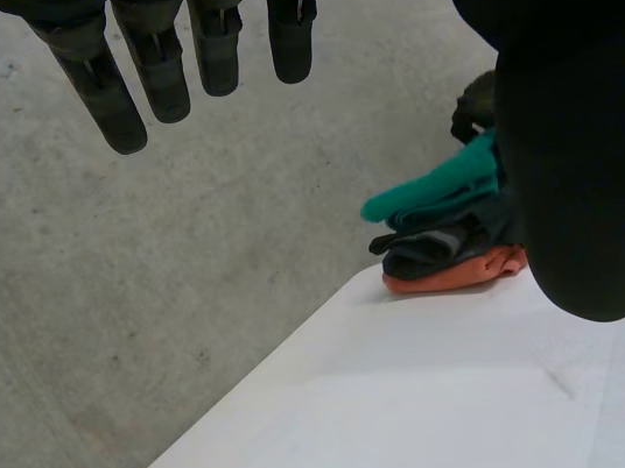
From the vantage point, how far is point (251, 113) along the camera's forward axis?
91.7 centimetres

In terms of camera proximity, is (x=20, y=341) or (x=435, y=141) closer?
(x=20, y=341)

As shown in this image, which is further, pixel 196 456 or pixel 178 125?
pixel 178 125

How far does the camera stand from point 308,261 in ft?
3.061

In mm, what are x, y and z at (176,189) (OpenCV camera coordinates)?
(-227, -75, 763)

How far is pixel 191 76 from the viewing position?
83.4 centimetres

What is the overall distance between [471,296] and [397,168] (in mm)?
661

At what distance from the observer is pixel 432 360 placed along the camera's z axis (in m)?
0.519

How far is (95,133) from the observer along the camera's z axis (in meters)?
0.687

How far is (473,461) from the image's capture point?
0.354m

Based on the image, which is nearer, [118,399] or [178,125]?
[118,399]

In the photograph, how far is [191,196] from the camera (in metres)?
0.779

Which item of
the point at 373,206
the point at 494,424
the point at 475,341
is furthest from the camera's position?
the point at 373,206

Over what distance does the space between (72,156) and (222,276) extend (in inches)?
11.63

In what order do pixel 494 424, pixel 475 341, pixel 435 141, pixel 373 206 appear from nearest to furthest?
pixel 494 424, pixel 475 341, pixel 373 206, pixel 435 141

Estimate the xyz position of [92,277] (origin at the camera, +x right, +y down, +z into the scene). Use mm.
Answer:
(-310, 62, 636)

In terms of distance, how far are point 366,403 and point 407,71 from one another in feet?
3.739

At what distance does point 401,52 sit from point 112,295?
1124mm

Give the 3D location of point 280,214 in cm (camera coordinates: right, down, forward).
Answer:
(-6.4, -3.8, 90.9)

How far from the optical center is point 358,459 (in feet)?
1.377

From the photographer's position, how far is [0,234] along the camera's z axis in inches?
22.49

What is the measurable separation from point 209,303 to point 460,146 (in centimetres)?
109.0

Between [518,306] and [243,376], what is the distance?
1.481 ft
